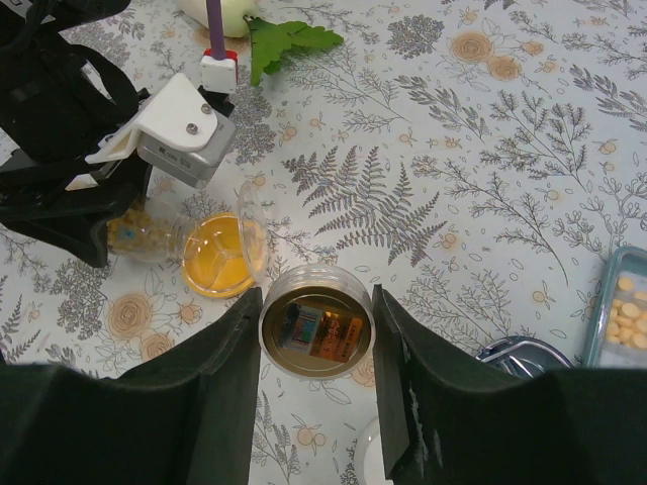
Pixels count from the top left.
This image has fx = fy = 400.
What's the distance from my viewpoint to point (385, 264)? That's 32.4 cm.
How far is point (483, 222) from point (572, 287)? Roughly 8.1 cm in a straight line.
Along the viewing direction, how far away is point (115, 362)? I'd estimate 32.4 cm.
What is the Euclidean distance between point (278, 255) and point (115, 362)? About 16.0 cm apart.
